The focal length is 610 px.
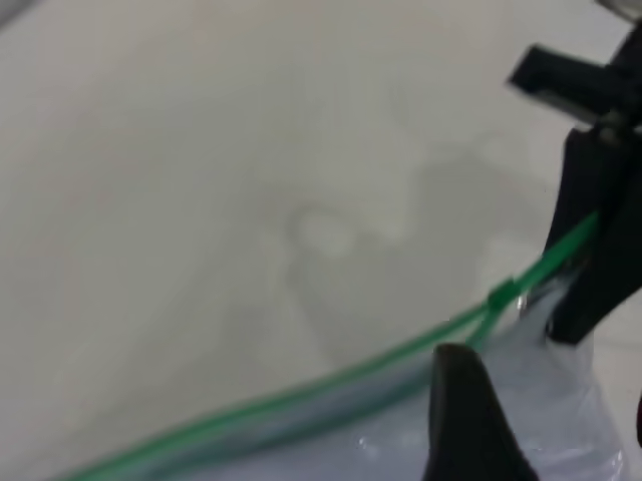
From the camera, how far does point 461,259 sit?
43.2cm

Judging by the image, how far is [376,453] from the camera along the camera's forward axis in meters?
0.342

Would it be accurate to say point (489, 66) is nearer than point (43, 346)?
No

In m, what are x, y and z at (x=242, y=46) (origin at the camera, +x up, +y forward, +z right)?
(0.152, 0.466, -0.065)

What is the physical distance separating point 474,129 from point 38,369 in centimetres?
35.9

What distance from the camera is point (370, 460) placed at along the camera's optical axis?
0.339 meters

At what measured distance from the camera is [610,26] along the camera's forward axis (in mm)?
635

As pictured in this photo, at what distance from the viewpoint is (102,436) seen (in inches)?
12.26

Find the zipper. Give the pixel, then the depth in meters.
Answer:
(301, 396), 0.349 meters

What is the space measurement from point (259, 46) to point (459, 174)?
0.596 ft

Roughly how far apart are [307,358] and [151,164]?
0.159 metres

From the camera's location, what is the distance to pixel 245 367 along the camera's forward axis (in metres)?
0.349

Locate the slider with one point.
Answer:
[498,297]

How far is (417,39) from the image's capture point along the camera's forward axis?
1.733 ft

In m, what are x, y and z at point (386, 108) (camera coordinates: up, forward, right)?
(0.109, 0.479, 0.046)

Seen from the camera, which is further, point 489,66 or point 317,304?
point 489,66

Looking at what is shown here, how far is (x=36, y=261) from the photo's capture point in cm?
34.5

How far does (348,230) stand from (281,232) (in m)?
0.047
